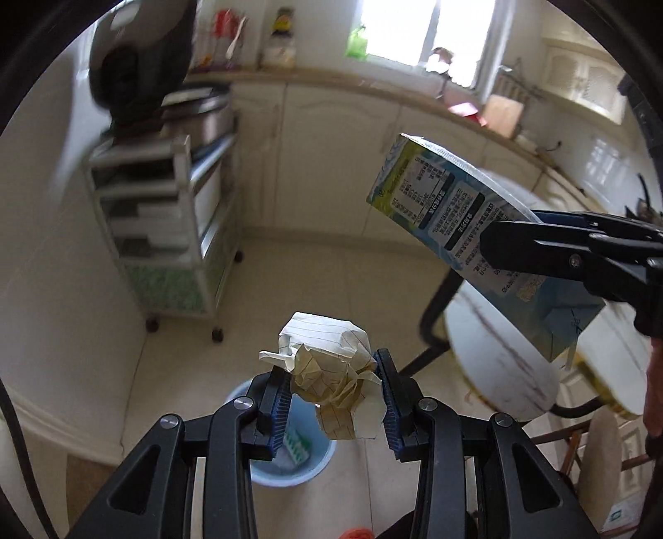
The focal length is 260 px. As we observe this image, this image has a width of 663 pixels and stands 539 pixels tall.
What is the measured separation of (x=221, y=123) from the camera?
0.480 meters

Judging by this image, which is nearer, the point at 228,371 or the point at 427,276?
the point at 228,371

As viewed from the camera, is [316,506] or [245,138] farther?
[245,138]

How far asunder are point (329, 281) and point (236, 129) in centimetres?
69.8

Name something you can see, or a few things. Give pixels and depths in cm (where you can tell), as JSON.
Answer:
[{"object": "pale blue bin", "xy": [290, 452]}, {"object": "wheeled shelf cart", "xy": [174, 232], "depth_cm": 52.6}]

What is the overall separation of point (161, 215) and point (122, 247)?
0.200 m

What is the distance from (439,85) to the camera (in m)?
1.007

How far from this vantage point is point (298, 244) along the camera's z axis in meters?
1.205

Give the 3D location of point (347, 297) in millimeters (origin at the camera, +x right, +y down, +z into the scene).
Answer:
(49, 25, 1056)

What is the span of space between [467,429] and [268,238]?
116.0 centimetres

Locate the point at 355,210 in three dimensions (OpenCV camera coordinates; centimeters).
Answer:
(8.3, -33.5, 106.0)

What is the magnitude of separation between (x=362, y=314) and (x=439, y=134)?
0.764 meters

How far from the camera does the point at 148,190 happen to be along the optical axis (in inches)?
16.41

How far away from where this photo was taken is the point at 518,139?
1.118 meters

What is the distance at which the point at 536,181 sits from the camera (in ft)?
3.086

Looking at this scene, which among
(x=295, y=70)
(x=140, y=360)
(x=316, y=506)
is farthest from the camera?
(x=295, y=70)

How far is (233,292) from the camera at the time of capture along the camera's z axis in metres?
0.970

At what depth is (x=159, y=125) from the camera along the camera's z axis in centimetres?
34.0
